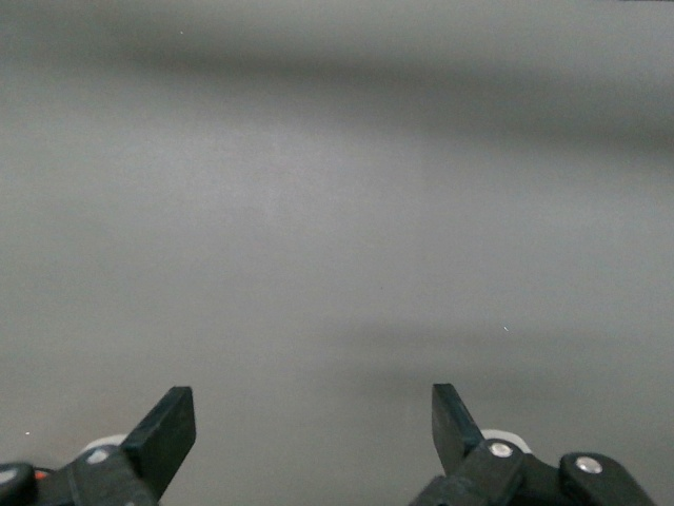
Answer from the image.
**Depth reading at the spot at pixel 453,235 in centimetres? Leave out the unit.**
59

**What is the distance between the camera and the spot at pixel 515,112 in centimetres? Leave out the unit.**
58

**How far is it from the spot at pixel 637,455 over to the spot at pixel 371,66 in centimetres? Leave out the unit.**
69

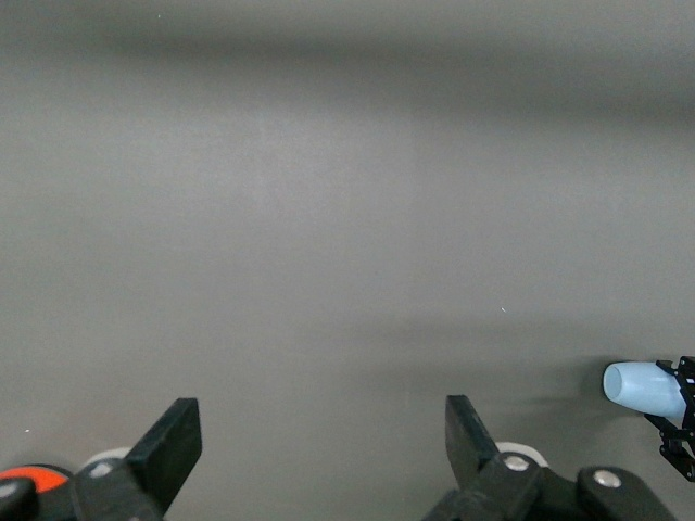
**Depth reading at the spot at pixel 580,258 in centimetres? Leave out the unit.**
60

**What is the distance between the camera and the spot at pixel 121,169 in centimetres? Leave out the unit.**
59

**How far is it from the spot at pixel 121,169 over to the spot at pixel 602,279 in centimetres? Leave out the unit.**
70

